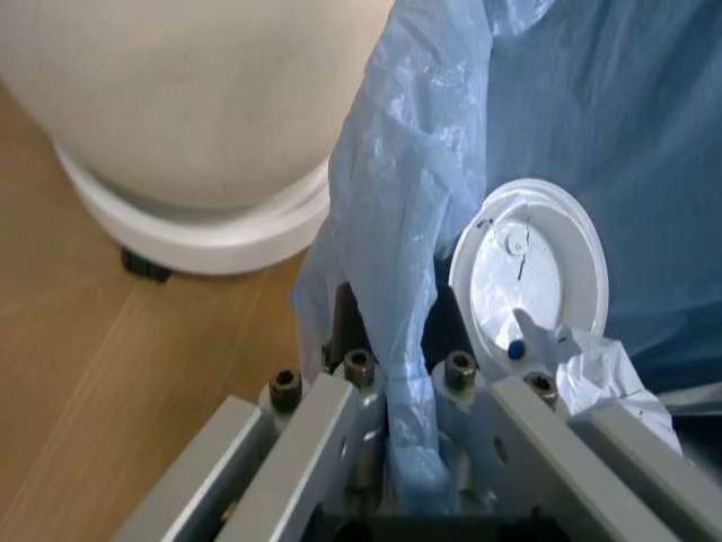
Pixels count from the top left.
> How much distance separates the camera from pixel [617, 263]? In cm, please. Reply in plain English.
Looks like 20.0 cm.
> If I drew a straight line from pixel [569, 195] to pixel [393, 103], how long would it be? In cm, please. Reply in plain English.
Looks like 13.8 cm.
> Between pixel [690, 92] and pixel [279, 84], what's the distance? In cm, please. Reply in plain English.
About 23.2 cm apart.
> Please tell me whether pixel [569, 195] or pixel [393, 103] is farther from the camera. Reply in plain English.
Pixel [569, 195], I'd say.
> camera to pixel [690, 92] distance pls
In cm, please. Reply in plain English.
Pixel [690, 92] sits about 16.3 cm away.
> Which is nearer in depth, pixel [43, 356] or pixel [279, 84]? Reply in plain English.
Pretty sure it's pixel [279, 84].
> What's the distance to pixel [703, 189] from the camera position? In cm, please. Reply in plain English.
I'd estimate 17.2 cm.
